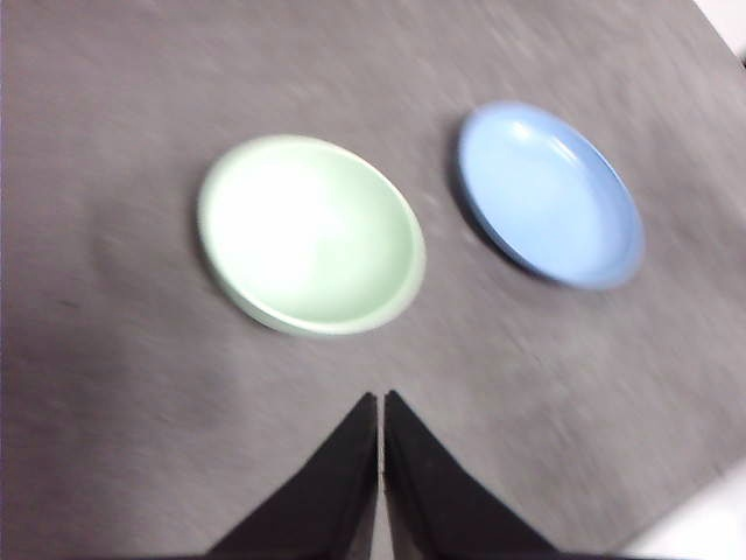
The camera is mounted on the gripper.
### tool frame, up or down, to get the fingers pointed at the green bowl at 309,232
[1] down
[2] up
1

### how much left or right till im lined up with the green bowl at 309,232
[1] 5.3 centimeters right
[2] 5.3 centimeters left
2

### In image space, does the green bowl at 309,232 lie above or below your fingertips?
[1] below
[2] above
2

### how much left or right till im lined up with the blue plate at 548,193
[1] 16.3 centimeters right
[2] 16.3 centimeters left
1

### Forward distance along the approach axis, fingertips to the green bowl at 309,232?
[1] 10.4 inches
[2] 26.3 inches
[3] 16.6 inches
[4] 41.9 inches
1

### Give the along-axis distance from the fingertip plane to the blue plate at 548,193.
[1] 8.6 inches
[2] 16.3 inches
2

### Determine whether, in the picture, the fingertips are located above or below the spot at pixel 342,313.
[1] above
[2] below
2

